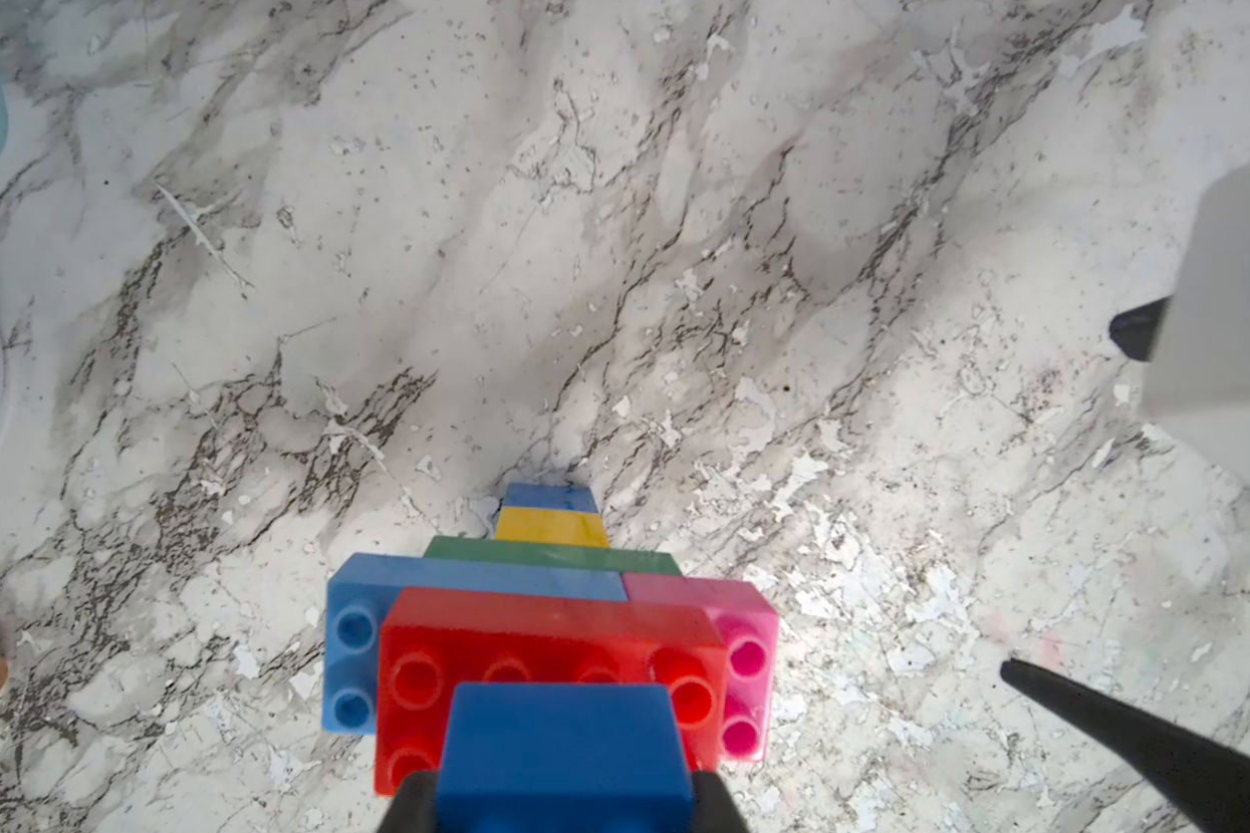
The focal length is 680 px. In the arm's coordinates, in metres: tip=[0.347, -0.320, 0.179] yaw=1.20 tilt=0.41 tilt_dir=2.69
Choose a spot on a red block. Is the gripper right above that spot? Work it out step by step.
Red block: at (453, 634)
Where the gripper would land: (546, 800)
Gap right in the image ≈ -0.014 m
Gap up in the image ≈ 0.018 m
Image right, in the arm's axes = (cos(yaw), sin(yaw)) = (cos(1.20), sin(1.20)) = (0.362, 0.932)
Image up, in the arm's axes = (-sin(yaw), cos(yaw)) = (-0.932, 0.362)
Move = gap right × image right + gap up × image up = -0.014 × (0.362, 0.932) + 0.018 × (-0.932, 0.362) = (-0.022, -0.007) m
Target = tip + move = (0.347, -0.320) + (-0.022, -0.007) = (0.325, -0.327) m
Distance to move = √((-0.022)² + (-0.007)²) = 0.023 m
Lined up (within 0.02 m)? 0.023 ≥ 0.02, so no
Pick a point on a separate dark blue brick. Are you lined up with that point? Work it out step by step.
Separate dark blue brick: at (567, 780)
Where the gripper would land: (546, 800)
Gap right in the image ≈ 0.002 m
Gap up in the image ≈ 0.015 m
Image right, in the arm's axes = (cos(yaw), sin(yaw)) = (cos(1.20), sin(1.20)) = (0.362, 0.932)
Image up, in the arm's axes = (-sin(yaw), cos(yaw)) = (-0.932, 0.362)
Move = gap right × image right + gap up × image up = 0.002 × (0.362, 0.932) + 0.015 × (-0.932, 0.362) = (-0.013, 0.007) m
Target = tip + move = (0.347, -0.320) + (-0.013, 0.007) = (0.334, -0.313) m
Distance to move = √((-0.013)² + 0.007²) = 0.015 m
Lined up (within 0.02 m)? 0.015 < 0.02, so yes
